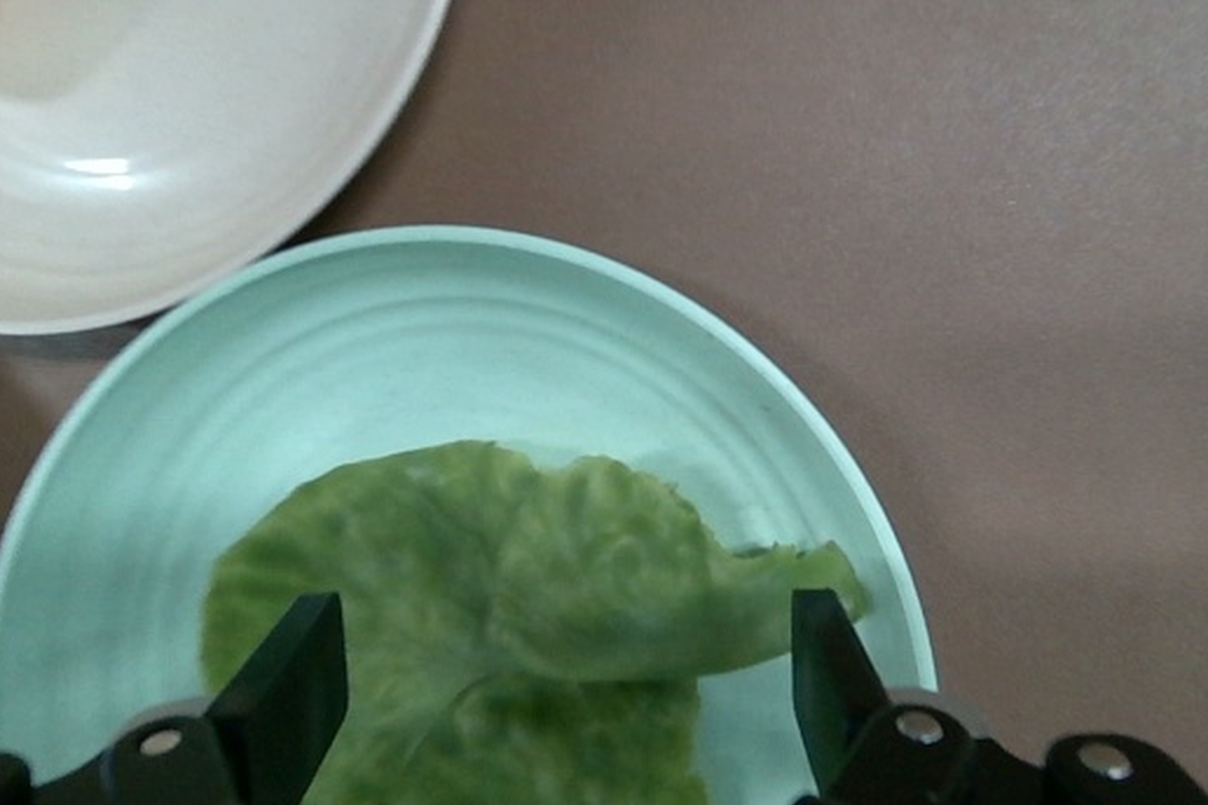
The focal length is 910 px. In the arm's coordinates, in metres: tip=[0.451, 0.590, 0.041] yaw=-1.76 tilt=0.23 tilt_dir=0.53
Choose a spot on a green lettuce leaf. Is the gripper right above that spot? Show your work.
Green lettuce leaf: at (537, 614)
Spot straight below the gripper: (580, 598)
Offset right in the image ≈ -0.008 m
Offset up in the image ≈ -0.004 m
Image right, in the arm's axes = (cos(yaw), sin(yaw)) = (cos(-1.76), sin(-1.76)) = (-0.188, -0.982)
Image up, in the arm's axes = (-sin(yaw), cos(yaw)) = (0.982, -0.188)
Move = offset right * image right + offset up * image up = -0.008 * (-0.188, -0.982) + (-0.004) * (0.982, -0.188) = (-0.002, 0.009) m
New position = tip + move = (0.451, 0.590) + (-0.002, 0.009) = (0.449, 0.599) m
Distance to move = sqrt((-0.002)^2 + 0.009^2) = 0.009 m
Lined up (within 0.02 m)? 0.009 < 0.02, so yes
